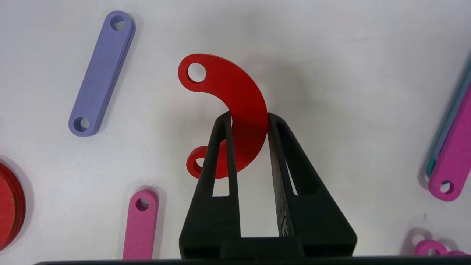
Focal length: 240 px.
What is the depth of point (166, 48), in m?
0.17
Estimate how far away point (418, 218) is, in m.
0.17
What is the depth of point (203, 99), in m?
0.17
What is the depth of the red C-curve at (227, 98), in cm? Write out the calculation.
Actual span ≈ 5.9 cm
Edge pixels: (199, 54), (260, 149)
Span in pixels = √((260 - 199)² + (149 - 54)²) = 113 px
Depth = focal length · actual span / span in pixels = 240 · 5.9 / 113 = 12.5 cm
